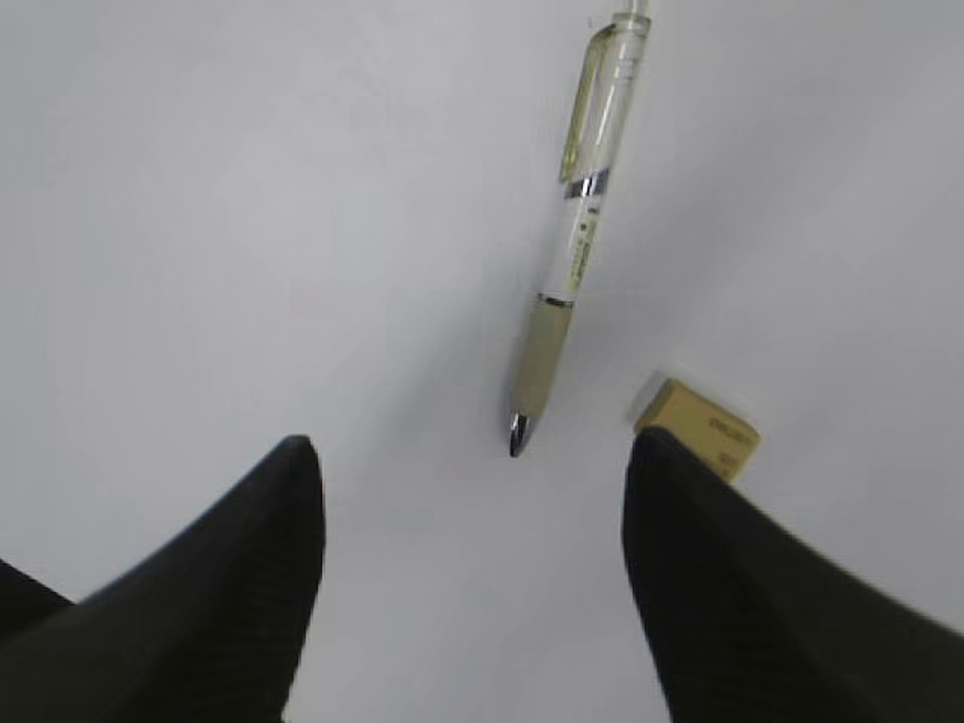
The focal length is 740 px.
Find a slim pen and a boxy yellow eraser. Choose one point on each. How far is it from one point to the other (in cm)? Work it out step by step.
Slim pen: at (580, 247), depth ≈ 21.2 cm
Boxy yellow eraser: at (696, 427), depth ≈ 22.6 cm
Difference in the image plane ≈ 6.5 cm
Depth difference = 22.6 − 21.2 = 1.4 cm
Total distance = √(difference in the image plane² + depth difference²) = √(6.5² + 1.4²) = 6.6 cm
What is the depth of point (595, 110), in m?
0.20
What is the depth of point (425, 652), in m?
0.26
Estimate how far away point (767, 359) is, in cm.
23.1
